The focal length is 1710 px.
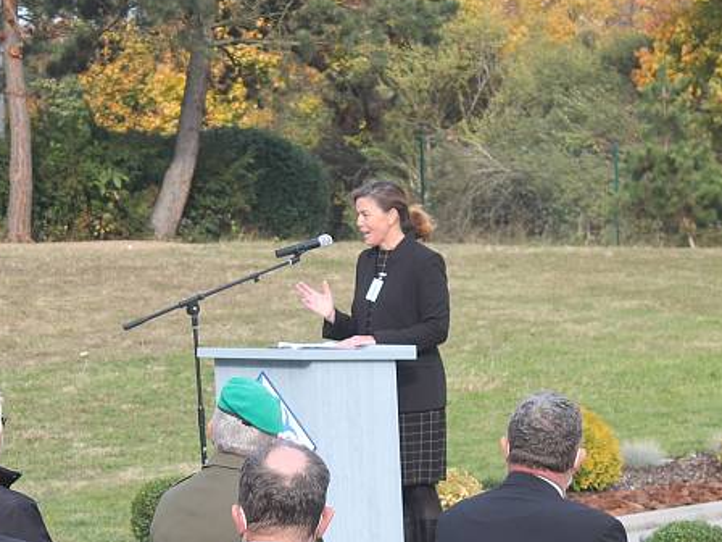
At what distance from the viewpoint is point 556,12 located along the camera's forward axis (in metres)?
61.7

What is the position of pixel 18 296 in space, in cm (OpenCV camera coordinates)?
(-417, 30, 2068)

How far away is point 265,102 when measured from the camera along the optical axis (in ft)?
113

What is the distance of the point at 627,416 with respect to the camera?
15951 millimetres

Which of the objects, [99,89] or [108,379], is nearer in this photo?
[108,379]

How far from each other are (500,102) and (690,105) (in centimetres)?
453

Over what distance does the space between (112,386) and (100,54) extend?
12.5 metres

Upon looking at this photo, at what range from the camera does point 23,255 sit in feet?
75.7

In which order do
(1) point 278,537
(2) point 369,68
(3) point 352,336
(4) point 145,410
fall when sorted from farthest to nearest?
(2) point 369,68 > (4) point 145,410 > (3) point 352,336 > (1) point 278,537

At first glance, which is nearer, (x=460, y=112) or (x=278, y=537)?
(x=278, y=537)

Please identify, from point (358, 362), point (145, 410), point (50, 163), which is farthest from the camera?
point (50, 163)

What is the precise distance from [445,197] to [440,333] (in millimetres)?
25124

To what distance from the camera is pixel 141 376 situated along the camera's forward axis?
17297mm

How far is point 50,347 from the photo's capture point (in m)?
18.5

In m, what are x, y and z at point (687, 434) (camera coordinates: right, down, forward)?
(2.81, 1.41, 14.87)

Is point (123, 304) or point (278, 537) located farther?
point (123, 304)

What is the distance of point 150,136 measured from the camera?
96.8ft

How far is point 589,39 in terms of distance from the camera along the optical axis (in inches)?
1878

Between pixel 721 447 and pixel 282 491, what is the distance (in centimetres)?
1018

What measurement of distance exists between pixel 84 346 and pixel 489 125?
66.5ft

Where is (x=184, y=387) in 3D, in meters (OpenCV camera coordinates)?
(-1.74, 1.15, 16.82)

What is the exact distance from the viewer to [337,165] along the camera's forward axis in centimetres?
4006

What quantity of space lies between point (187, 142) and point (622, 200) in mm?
8085
